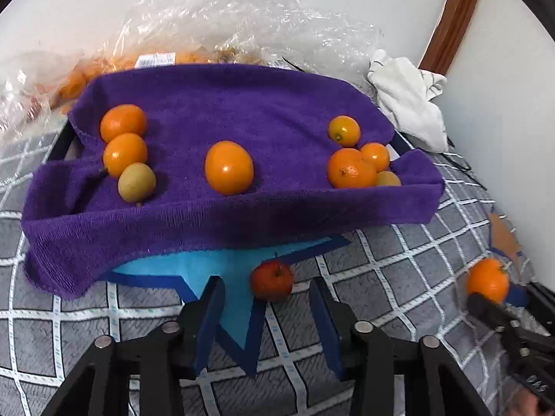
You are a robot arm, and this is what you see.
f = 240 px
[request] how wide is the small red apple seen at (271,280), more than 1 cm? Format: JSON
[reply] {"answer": true}
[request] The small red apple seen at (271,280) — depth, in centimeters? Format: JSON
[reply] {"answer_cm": 11.7}
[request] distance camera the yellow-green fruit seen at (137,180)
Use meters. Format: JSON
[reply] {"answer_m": 0.126}
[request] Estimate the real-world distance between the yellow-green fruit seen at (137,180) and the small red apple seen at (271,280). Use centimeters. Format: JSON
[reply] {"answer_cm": 9.8}
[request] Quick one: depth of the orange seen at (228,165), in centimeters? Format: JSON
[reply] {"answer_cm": 13.9}
